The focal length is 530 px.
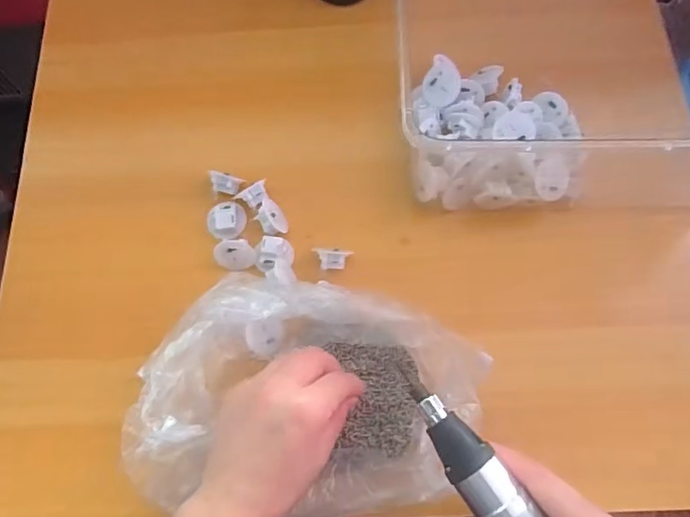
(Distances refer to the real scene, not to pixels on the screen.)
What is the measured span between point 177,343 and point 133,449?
3.09 inches

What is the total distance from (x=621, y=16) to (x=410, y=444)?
452 millimetres

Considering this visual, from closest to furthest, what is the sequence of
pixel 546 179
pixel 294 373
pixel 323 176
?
1. pixel 294 373
2. pixel 546 179
3. pixel 323 176

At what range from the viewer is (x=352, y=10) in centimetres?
53.8

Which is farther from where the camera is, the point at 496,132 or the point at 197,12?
the point at 197,12

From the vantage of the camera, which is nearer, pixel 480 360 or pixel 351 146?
pixel 480 360

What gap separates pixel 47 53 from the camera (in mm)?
509

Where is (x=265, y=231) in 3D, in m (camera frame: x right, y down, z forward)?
(-0.066, -0.022, 0.432)

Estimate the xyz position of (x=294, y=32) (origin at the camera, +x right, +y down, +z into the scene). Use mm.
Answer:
(-53, -230, 535)

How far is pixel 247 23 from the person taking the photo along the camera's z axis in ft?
1.769

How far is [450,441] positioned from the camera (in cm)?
30.3

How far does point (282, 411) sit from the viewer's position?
30.8 cm

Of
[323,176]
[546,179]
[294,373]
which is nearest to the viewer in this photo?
[294,373]

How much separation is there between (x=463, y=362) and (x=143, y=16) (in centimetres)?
46.1

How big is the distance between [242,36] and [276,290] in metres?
0.305

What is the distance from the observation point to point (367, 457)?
1.203ft

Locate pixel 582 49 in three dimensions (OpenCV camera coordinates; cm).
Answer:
(22.9, -20.1, 51.4)

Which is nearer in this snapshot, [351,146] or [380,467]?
[380,467]

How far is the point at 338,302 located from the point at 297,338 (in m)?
0.055

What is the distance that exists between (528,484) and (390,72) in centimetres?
37.7

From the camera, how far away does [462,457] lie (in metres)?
0.298

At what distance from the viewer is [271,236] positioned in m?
0.427

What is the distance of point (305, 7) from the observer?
0.544 metres
